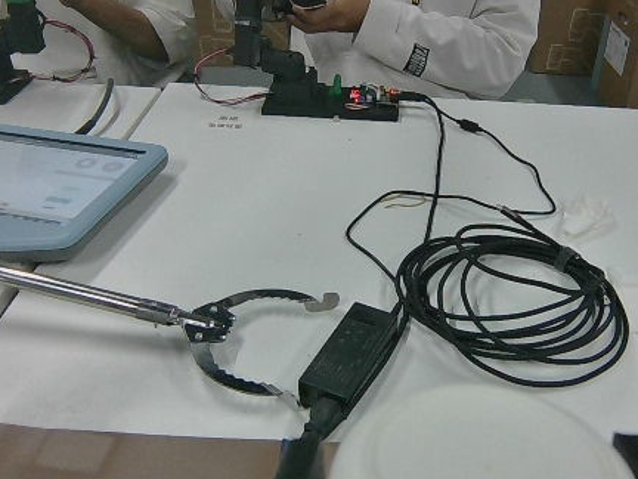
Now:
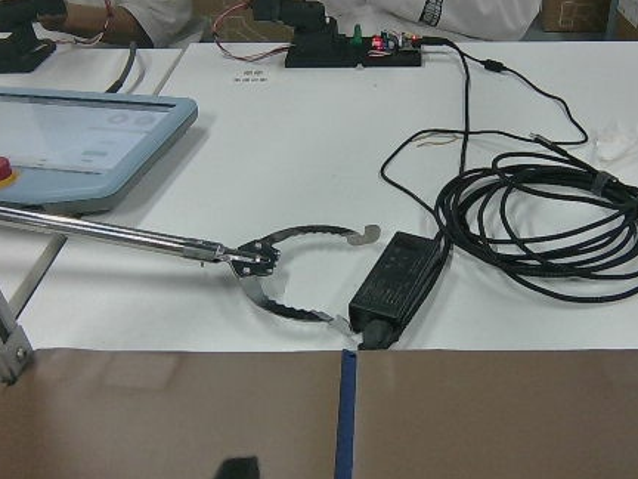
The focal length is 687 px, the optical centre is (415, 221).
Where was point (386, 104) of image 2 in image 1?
[358, 160]
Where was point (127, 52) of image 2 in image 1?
[104, 88]
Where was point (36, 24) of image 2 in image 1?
[14, 54]
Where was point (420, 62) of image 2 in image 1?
[397, 118]
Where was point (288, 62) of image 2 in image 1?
[265, 110]
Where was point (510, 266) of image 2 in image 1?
[465, 345]
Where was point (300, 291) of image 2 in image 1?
[252, 361]
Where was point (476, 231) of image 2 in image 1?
[435, 304]
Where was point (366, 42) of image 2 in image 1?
[345, 93]
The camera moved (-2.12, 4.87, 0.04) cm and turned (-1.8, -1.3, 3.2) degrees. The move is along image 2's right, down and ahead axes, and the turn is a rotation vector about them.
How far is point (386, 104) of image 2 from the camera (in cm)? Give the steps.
Same point in image 1: (358, 160)
Lens distortion: small
Corrected for the turn = (358, 160) rotated by (1.8, 1.3, -3.2) degrees = (370, 141)
Parallax in y = 141 - 104 = 37 px
Pixels from centre = 141 - 221 = -80 px
Depth = (focal length * move down - pixels from centre * move ahead) / parallax = (687 * 4.87 - (-80) * 0.04) / 37 = (3345.69 - (-3.2)) / 37 = 3348.89 / 37 = 90.5 cm
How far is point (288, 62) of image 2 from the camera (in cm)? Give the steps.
Same point in image 1: (265, 110)
Lens distortion: small
Corrected for the turn = (265, 110) rotated by (1.8, 1.3, -3.2) degrees = (274, 96)
Parallax in y = 96 - 62 = 34 px
Pixels from centre = 96 - 221 = -125 px
Depth = (focal length * move down - pixels from centre * move ahead) / parallax = (687 * 4.87 - (-125) * 0.04) / 34 = (3345.69 - (-5)) / 34 = 3350.69 / 34 = 98.5 cm
